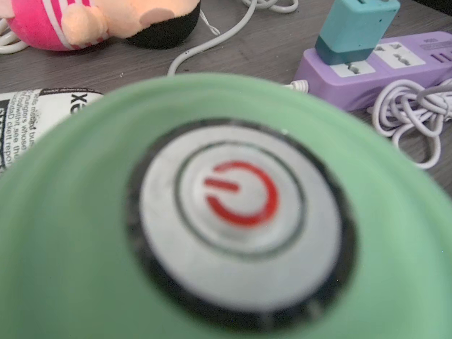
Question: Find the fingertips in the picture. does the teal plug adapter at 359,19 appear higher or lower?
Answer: higher

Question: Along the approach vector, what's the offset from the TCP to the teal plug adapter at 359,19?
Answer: 12.6 centimetres

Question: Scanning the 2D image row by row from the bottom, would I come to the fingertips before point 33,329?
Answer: no

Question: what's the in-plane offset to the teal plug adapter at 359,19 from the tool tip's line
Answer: right 11.0 centimetres / up 8.0 centimetres

